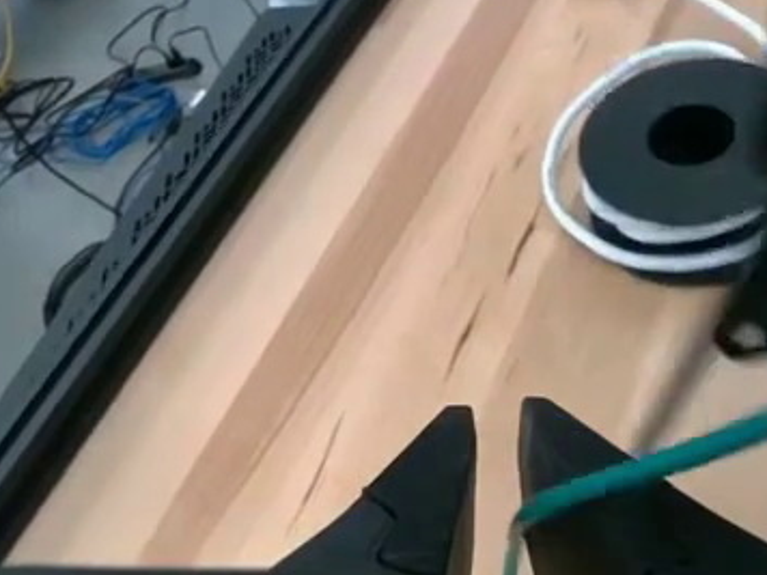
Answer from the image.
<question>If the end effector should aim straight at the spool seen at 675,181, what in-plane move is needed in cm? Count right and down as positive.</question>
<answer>(+5.8, -2.2)</answer>
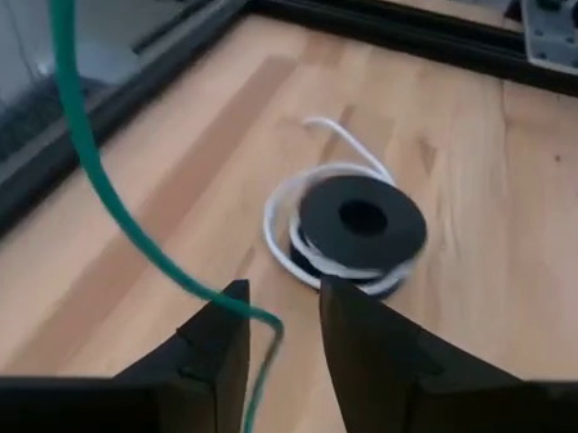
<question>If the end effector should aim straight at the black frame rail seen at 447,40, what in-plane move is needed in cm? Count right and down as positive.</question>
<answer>(+18.6, -8.9)</answer>
